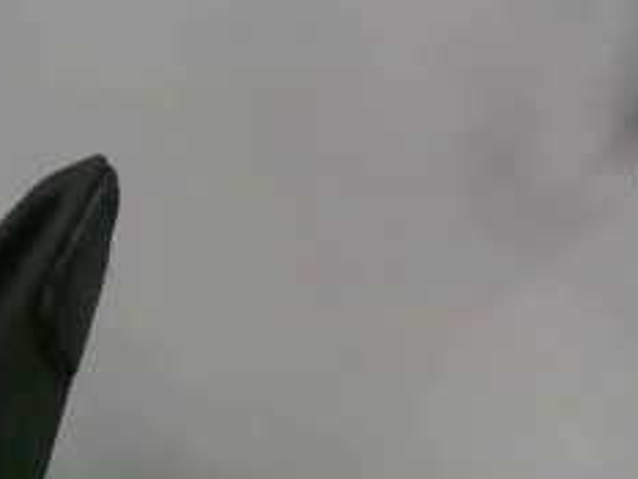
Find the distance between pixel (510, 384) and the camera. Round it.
31 centimetres
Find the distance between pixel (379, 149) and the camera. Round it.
27 centimetres
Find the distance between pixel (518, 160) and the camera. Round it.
25 centimetres
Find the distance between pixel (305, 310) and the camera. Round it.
33 centimetres
